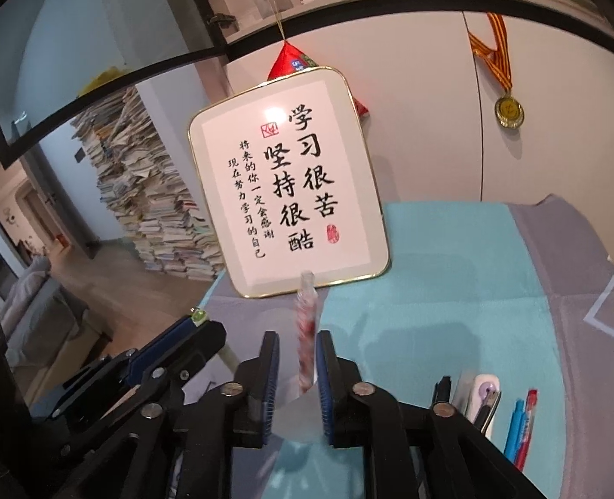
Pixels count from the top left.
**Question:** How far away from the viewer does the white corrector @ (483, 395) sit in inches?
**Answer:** 5.7 in

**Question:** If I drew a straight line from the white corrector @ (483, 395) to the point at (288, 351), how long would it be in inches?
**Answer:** 7.3 in

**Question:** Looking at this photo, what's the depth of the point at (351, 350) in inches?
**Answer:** 9.1 in

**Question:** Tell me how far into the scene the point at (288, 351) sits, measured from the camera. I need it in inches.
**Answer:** 9.7 in

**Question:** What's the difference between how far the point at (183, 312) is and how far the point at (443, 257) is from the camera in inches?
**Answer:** 33.3 in

